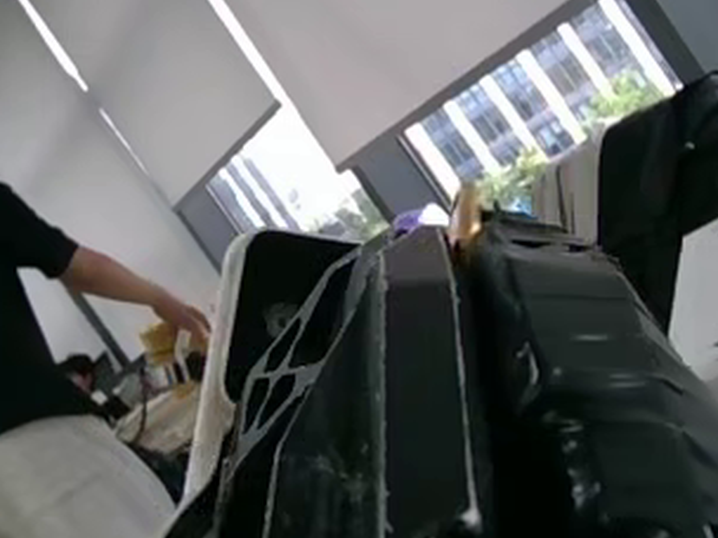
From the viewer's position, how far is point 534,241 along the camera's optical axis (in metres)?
0.085

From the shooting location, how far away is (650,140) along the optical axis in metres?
1.026

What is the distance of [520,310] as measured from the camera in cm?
7.2

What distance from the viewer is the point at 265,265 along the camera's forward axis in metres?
0.210

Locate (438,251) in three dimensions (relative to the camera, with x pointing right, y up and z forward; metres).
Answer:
(0.007, 0.002, 0.083)

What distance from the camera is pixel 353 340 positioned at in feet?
0.232

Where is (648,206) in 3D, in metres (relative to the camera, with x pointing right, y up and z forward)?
(0.311, 0.068, 0.998)

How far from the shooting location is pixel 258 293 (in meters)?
0.209

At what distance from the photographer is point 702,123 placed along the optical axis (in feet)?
3.126

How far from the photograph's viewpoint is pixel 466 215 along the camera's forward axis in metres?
0.093

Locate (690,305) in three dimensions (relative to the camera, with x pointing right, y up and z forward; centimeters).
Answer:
(10.0, -1.1, 28.2)

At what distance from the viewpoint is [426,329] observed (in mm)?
70
